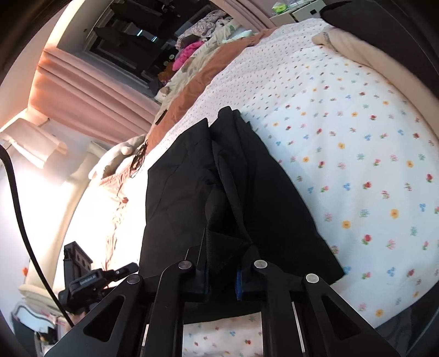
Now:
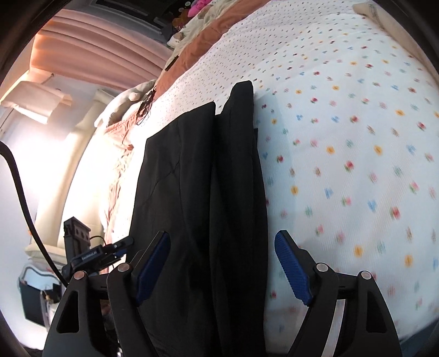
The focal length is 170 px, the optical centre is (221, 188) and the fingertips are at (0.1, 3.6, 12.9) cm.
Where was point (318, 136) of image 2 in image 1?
[295, 153]
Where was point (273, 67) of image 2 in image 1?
[253, 109]
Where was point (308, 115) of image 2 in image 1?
[285, 140]
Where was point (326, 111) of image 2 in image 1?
[299, 133]
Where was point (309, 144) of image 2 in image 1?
[289, 161]
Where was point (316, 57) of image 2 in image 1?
[286, 93]
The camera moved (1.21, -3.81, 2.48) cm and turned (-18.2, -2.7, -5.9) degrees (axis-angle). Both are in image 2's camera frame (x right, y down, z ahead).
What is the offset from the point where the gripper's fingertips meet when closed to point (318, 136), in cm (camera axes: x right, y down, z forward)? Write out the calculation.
Same point in image 1: (295, 153)
Lens distortion: too large to triangulate
Estimated depth ≈ 13.3 cm
Right of the camera ≈ 8.9 cm
Down from the camera ≈ -4.8 cm
From the fingertips = (right, down, depth) - fingertips = (8.9, -4.8, 13.3) - (0.1, 3.6, 12.9) = (8.8, -8.4, 0.4) cm
Is that point where the fingertips would close? no
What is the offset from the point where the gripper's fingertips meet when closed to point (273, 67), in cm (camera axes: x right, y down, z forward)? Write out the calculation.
Same point in image 1: (253, 109)
Lens distortion: too large to triangulate
Estimated depth ≈ 21.1 cm
Right of the camera ≈ 8.4 cm
Down from the camera ≈ -19.5 cm
From the fingertips = (right, down, depth) - fingertips = (8.4, -19.5, 21.1) - (0.1, 3.6, 12.9) = (8.3, -23.1, 8.2) cm
Is that point where the fingertips would close? no
